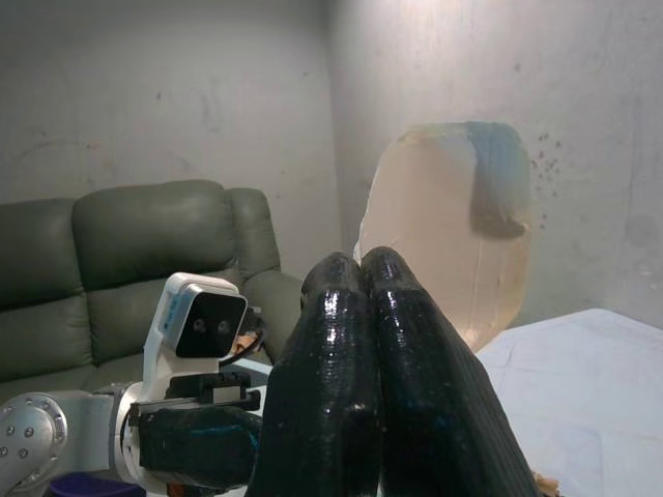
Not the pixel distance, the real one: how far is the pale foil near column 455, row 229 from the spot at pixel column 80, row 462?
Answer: approx 274 millimetres
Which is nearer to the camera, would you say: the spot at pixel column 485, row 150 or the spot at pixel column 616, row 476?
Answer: Should be the spot at pixel column 485, row 150.
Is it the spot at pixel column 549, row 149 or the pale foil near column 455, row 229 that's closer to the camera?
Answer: Looks like the pale foil near column 455, row 229.
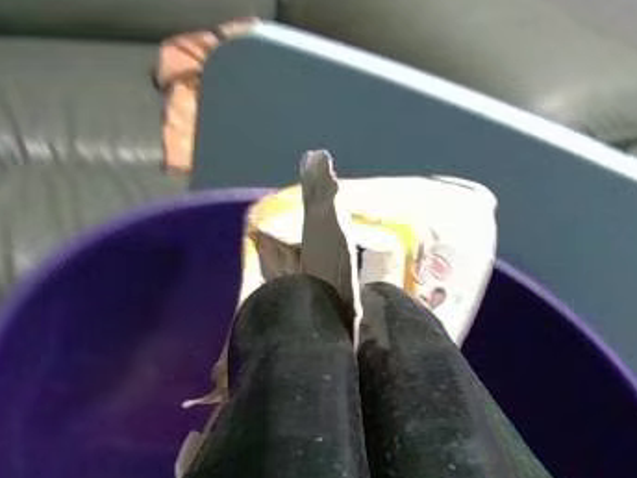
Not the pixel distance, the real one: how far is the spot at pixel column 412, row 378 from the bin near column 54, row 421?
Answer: approx 301 millimetres
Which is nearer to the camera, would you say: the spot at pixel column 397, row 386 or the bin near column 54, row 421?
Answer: Should be the spot at pixel column 397, row 386.
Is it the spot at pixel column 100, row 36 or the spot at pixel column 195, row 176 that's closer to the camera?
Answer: Looks like the spot at pixel column 195, row 176.
